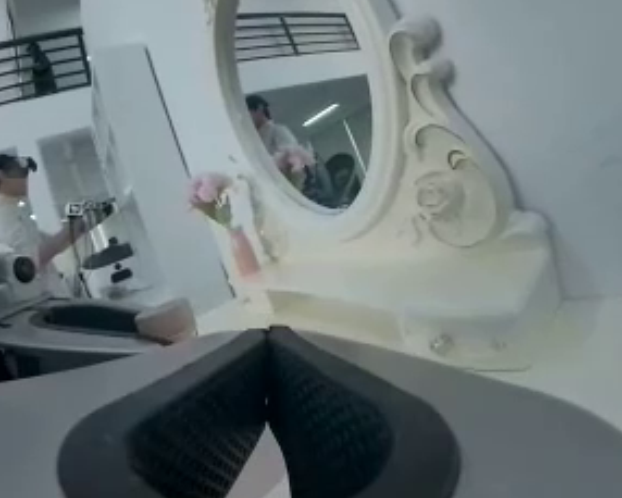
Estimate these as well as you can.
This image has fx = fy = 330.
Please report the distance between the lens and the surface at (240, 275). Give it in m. about 0.876m
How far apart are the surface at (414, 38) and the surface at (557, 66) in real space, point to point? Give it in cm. about 17.8cm
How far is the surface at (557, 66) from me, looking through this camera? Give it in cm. about 29.3cm
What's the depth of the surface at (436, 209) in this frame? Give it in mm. about 440mm
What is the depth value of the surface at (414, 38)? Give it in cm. about 36.2cm
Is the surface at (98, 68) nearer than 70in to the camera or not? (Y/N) Y
